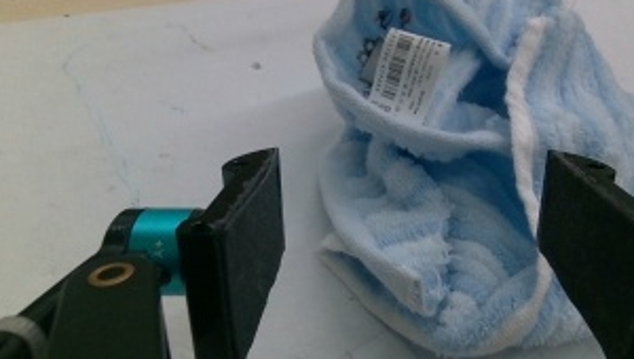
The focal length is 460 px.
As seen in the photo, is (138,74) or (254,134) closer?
(254,134)

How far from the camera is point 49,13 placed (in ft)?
0.98

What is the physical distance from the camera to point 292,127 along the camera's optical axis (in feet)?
0.78

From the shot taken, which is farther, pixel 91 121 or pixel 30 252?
pixel 91 121

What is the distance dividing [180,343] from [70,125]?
125mm

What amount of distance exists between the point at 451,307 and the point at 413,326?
0.060 feet

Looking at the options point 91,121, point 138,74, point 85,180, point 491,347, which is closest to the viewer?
point 491,347

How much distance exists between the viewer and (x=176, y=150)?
8.60 inches

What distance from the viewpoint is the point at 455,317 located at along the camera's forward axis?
0.15 meters

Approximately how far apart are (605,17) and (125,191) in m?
0.43

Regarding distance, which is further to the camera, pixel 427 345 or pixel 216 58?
pixel 216 58

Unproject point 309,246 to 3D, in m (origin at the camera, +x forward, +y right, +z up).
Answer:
(0.186, -0.002, -0.026)

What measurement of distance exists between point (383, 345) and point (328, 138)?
11.0cm

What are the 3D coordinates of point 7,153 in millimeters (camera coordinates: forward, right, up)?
(208, -130, 12)

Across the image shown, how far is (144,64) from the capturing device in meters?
0.27

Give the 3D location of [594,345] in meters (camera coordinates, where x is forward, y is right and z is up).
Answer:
(0.163, 0.104, -0.062)

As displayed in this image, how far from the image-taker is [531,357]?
6.23 inches

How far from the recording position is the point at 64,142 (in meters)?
0.22

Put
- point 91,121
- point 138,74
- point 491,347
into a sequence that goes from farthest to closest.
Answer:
point 138,74 → point 91,121 → point 491,347

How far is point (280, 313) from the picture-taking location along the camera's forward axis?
0.16 m

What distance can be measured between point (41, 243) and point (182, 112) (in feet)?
0.29

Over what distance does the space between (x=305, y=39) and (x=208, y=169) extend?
136 millimetres

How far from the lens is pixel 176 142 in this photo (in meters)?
0.22
